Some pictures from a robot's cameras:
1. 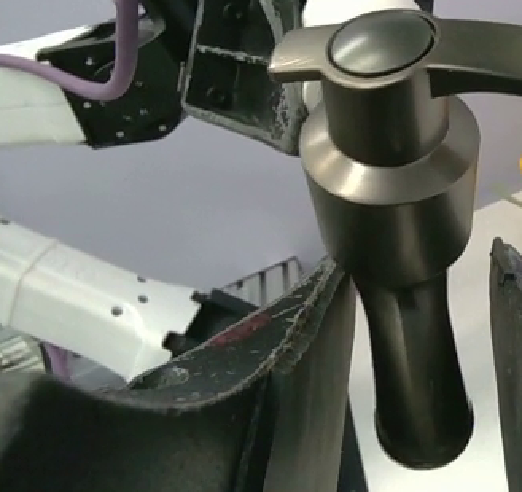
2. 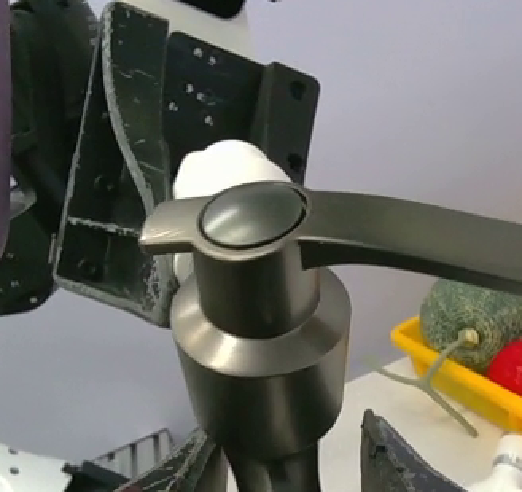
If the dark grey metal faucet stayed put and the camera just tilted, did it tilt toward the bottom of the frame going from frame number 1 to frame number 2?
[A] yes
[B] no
B
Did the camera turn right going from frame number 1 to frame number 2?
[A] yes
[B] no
A
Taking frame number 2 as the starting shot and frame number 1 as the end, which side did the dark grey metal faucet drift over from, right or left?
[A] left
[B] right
A
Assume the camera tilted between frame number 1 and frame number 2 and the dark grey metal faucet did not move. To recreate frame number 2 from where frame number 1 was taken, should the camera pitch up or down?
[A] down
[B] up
B
